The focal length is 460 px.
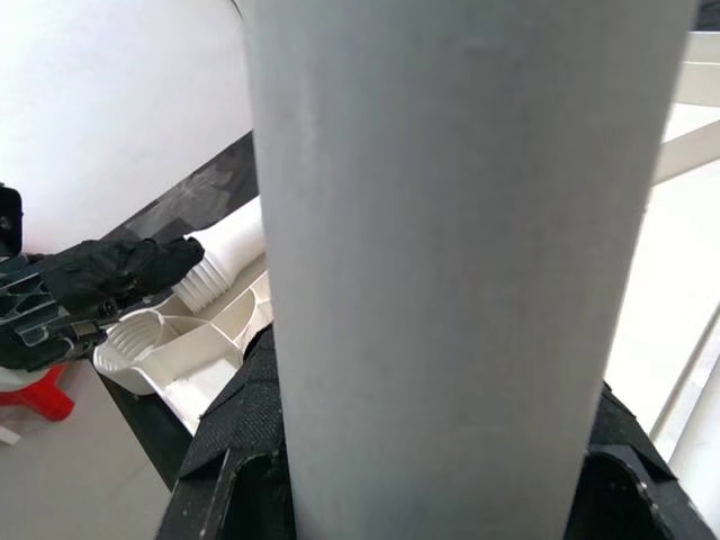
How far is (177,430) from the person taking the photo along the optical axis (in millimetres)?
298

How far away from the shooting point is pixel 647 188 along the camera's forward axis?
5.5 cm

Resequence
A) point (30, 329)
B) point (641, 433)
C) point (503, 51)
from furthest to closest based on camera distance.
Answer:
point (30, 329), point (641, 433), point (503, 51)

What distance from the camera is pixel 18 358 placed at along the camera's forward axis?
0.780 feet

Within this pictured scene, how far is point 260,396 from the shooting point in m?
0.068

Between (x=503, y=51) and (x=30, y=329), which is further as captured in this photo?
(x=30, y=329)

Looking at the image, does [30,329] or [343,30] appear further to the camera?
[30,329]

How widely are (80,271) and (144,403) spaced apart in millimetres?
117

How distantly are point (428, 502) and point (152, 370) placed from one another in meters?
0.293

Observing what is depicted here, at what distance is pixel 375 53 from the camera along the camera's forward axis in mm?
48

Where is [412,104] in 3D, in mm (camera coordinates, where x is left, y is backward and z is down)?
(-5, -48, -17)

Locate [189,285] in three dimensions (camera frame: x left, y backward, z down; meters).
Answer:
(0.113, -0.301, 0.013)

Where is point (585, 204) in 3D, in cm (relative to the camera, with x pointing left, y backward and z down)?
(-2.5, -5.1, -0.7)

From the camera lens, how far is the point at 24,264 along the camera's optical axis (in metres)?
0.243

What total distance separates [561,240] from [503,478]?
0.097ft

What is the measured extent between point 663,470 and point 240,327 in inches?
10.65

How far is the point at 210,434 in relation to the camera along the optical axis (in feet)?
0.209

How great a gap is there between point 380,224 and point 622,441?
0.155ft

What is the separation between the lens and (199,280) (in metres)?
0.302

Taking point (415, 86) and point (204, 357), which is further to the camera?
point (204, 357)

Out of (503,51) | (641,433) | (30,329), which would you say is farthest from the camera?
(30,329)

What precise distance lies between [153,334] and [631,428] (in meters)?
0.303

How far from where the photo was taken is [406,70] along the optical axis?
48mm
